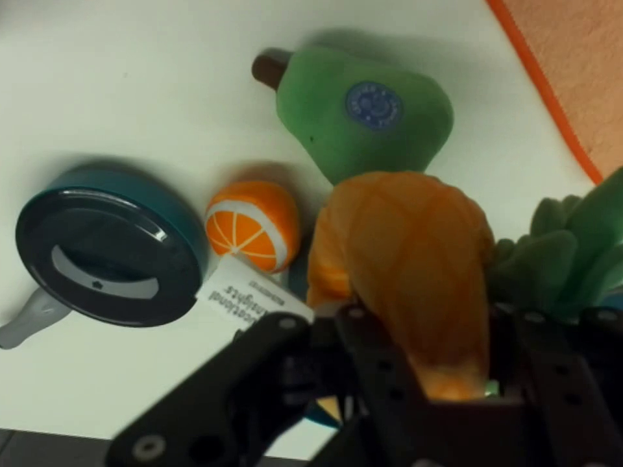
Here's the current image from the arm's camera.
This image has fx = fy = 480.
1. The pineapple toy at 400,240 is how far from the spot at pixel 8,383? Roughly is fine. Tell me briefly.
About 43 cm, straight-line.
2. Check if the spot at pixel 138,84 is closer to camera than the pineapple toy at 400,240.
no
3. How far is the spot at pixel 539,360 from me, looking through this camera? Roughly is fine. Answer in a sentence.
The depth is 10 cm.
4. What's the camera depth reading for the spot at pixel 354,110? Roughly is fine. Tell me briefly.
Looks like 19 cm.
5. Which is farther from the spot the photo was taken from, the spot at pixel 121,181 or the spot at pixel 166,356? Answer in a sentence.
The spot at pixel 166,356 is the farther one.
6. Looking at this photo, what's the depth of the spot at pixel 8,383? Roughly is fine. Answer in a sentence.
I'd estimate 42 cm.
7. Find the distance between the spot at pixel 539,360 and the spot at pixel 166,356. Roughly is fine. Tell me briefly.
About 33 cm.
8. i need the depth for the spot at pixel 208,331
Roughly is fine. Answer in a sentence.
That's 36 cm.
